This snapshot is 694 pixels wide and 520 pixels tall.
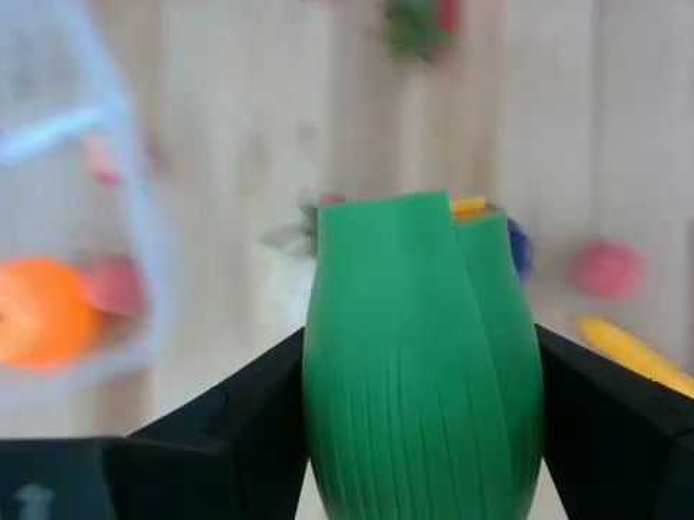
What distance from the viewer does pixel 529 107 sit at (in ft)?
0.712

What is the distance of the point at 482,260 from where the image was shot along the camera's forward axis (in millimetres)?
81

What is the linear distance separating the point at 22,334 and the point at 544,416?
213mm

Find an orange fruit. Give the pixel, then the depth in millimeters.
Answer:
(29, 311), 207 millimeters

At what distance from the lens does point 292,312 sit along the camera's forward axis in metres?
0.235

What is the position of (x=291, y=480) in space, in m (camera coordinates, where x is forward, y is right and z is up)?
(0.081, -0.010, -0.038)

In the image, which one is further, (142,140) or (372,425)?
(142,140)

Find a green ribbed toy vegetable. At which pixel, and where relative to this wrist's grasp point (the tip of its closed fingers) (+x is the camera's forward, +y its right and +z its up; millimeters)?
(420, 361), offset (-35, -5, 4)

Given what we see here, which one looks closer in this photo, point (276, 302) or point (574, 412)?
point (574, 412)

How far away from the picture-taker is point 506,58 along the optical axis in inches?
8.65

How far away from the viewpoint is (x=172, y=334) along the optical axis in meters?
0.246

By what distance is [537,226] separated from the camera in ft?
0.706

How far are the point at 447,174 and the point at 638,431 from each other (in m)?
0.174

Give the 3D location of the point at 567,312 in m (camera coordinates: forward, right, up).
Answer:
(0.212, 0.103, -0.025)

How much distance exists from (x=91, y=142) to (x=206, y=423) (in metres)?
0.242

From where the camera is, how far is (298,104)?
0.238m

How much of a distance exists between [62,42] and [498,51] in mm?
231

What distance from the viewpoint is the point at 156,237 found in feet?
0.816
